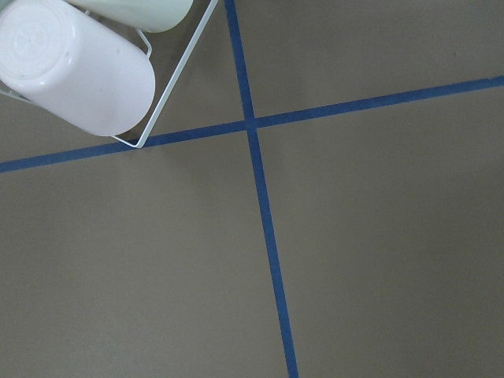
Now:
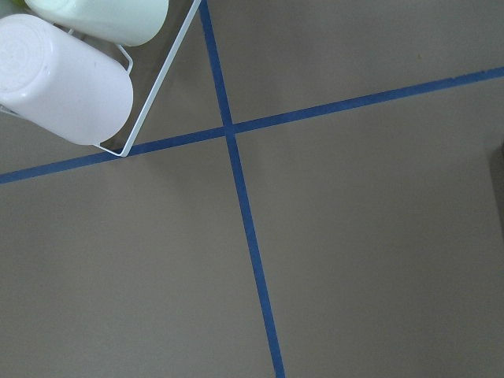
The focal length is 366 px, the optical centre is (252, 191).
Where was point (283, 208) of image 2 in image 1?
[304, 208]
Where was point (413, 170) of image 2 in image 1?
[442, 174]
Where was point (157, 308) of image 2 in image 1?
[169, 306]
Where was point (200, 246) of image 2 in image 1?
[216, 244]
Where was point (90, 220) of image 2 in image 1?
[102, 213]
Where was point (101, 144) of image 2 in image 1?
[118, 135]
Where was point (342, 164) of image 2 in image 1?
[368, 164]
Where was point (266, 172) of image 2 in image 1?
[288, 170]
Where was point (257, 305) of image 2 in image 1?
[272, 307]
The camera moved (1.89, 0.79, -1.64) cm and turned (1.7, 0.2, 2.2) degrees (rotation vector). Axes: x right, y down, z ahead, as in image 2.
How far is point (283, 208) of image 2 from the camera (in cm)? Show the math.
In image 1: (304, 208)
Lens distortion: small
Corrected for the turn = (304, 208) rotated by (-1.7, -0.2, -2.2) degrees = (304, 217)
Shift in x = 304 - 283 = 21 px
Pixels from centre = 304 - 252 = 52 px
Depth = (focal length × move right - pixels from centre × move ahead) / shift = (366 × 1.89 - 52 × (-1.64)) / 21 = (691.74 - (-85.28)) / 21 = 777.02 / 21 = 37.0 cm
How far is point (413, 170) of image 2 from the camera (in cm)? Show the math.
In image 1: (442, 174)
Lens distortion: small
Corrected for the turn = (442, 174) rotated by (-1.7, -0.2, -2.2) degrees = (440, 178)
Shift in x = 440 - 413 = 27 px
Pixels from centre = 440 - 252 = 188 px
Depth = (focal length × move right - pixels from centre × move ahead) / shift = (366 × 1.89 - 188 × (-1.64)) / 27 = (691.74 - (-308.32)) / 27 = 1000.06 / 27 = 37.0 cm
